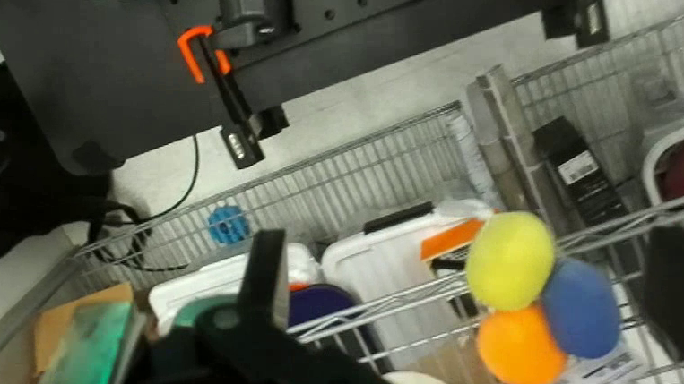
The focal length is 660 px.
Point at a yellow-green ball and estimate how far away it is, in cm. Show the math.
Location: (514, 245)
Edge pixels: (490, 306), (531, 213)
Span in pixels = √((531 - 490)² + (306 - 213)²) = 102 px
Actual span ≈ 8.3 cm
Distance = focal length · actual span / span in pixels = 660 · 8.3 / 102 = 53.7 cm
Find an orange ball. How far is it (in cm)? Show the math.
Location: (521, 355)
Edge pixels: (486, 367), (550, 332)
Span in pixels = √((550 - 486)² + (367 - 332)²) = 73 px
Actual span ≈ 6.3 cm
Distance = focal length · actual span / span in pixels = 660 · 6.3 / 73 = 57.0 cm
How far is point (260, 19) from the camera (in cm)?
44.2
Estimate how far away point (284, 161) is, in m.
1.348
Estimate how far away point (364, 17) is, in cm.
47.5
